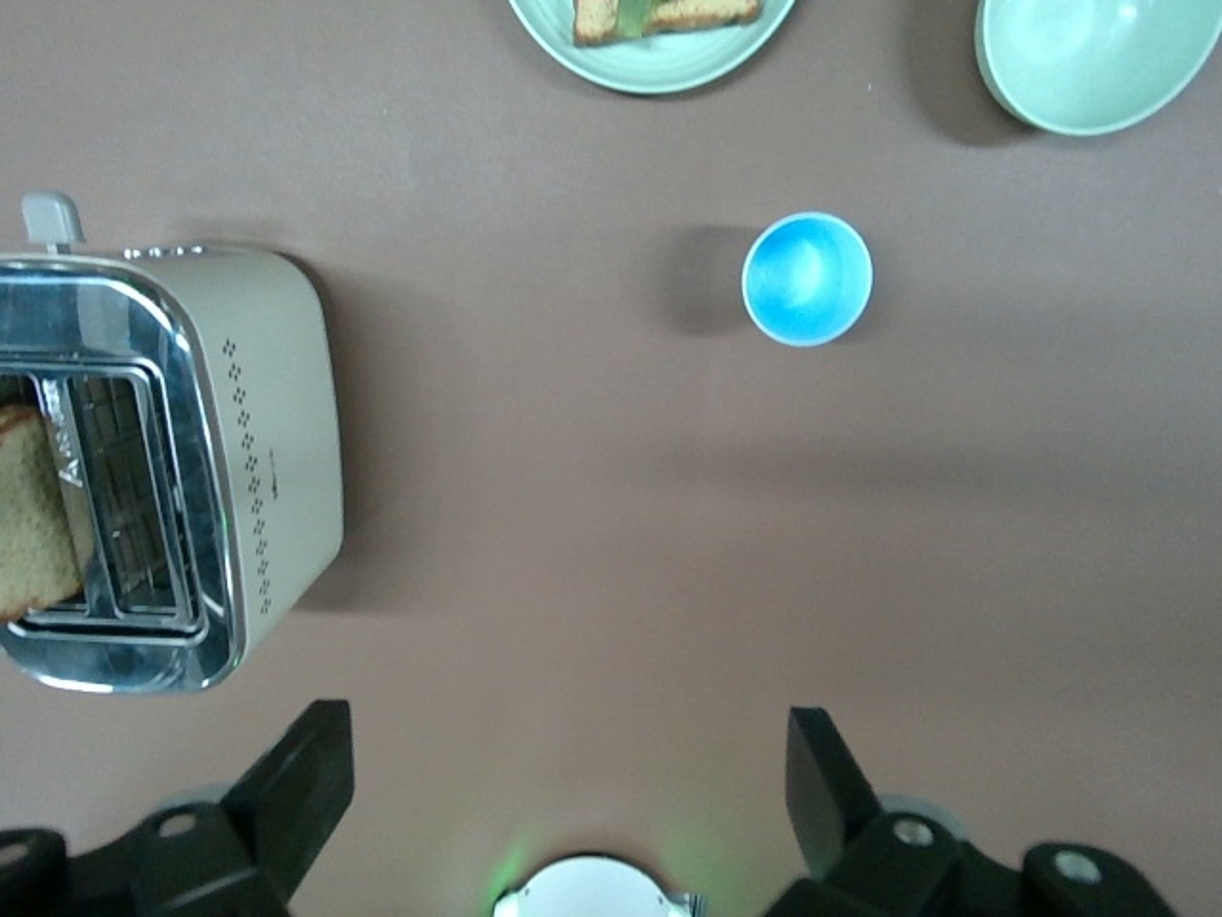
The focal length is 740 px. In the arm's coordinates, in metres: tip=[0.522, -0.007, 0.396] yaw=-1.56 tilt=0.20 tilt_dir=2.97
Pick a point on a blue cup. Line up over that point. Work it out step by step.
Blue cup: at (808, 272)
Going straight down, the gripper lands at: (622, 400)
Offset right in the image ≈ 0.130 m
Offset up in the image ≈ 0.091 m
Image right, in the arm's axes = (cos(yaw), sin(yaw)) = (cos(-1.56), sin(-1.56)) = (0.011, -1.000)
Image up, in the arm's axes = (-sin(yaw), cos(yaw)) = (1.000, 0.011)
Move = offset right × image right + offset up × image up = 0.130 × (0.011, -1.000) + 0.091 × (1.000, 0.011) = (0.092, -0.129) m
Target = tip + move = (0.522, -0.007) + (0.092, -0.129) = (0.614, -0.136) m
Length of the move = √(0.092² + (-0.129)²) = 0.158 m
Lined up before moving (within 0.02 m)? 0.158 ≥ 0.02, so no
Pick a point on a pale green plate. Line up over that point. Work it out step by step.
Pale green plate: at (659, 65)
Going straight down, the gripper lands at: (622, 400)
Offset right in the image ≈ 0.028 m
Offset up in the image ≈ 0.222 m
Image right, in the arm's axes = (cos(yaw), sin(yaw)) = (cos(-1.56), sin(-1.56)) = (0.011, -1.000)
Image up, in the arm's axes = (-sin(yaw), cos(yaw)) = (1.000, 0.011)
Move = offset right × image right + offset up × image up = 0.028 × (0.011, -1.000) + 0.222 × (1.000, 0.011) = (0.222, -0.026) m
Target = tip + move = (0.522, -0.007) + (0.222, -0.026) = (0.744, -0.033) m
Length of the move = √(0.222² + (-0.026)²) = 0.224 m
Lined up before moving (within 0.02 m)? 0.224 ≥ 0.02, so no
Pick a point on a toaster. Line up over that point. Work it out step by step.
Toaster: at (172, 363)
Going straight down, the gripper lands at: (622, 400)
Offset right in the image ≈ -0.222 m
Offset up in the image ≈ 0.056 m
Image right, in the arm's axes = (cos(yaw), sin(yaw)) = (cos(-1.56), sin(-1.56)) = (0.011, -1.000)
Image up, in the arm's axes = (-sin(yaw), cos(yaw)) = (1.000, 0.011)
Move = offset right × image right + offset up × image up = -0.222 × (0.011, -1.000) + 0.056 × (1.000, 0.011) = (0.054, 0.223) m
Target = tip + move = (0.522, -0.007) + (0.054, 0.223) = (0.576, 0.216) m
Length of the move = √(0.054² + 0.223²) = 0.229 m
Lined up before moving (within 0.02 m)? 0.229 ≥ 0.02, so no
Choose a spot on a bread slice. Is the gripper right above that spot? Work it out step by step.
Bread slice: at (41, 572)
Going straight down, the gripper lands at: (622, 400)
Offset right in the image ≈ -0.314 m
Offset up in the image ≈ -0.055 m
Image right, in the arm's axes = (cos(yaw), sin(yaw)) = (cos(-1.56), sin(-1.56)) = (0.011, -1.000)
Image up, in the arm's axes = (-sin(yaw), cos(yaw)) = (1.000, 0.011)
Move = offset right × image right + offset up × image up = -0.314 × (0.011, -1.000) + (-0.055) × (1.000, 0.011) = (-0.058, 0.313) m
Target = tip + move = (0.522, -0.007) + (-0.058, 0.313) = (0.464, 0.306) m
Length of the move = √((-0.058)² + 0.313²) = 0.318 m
Lined up (within 0.02 m)? 0.318 ≥ 0.02, so no
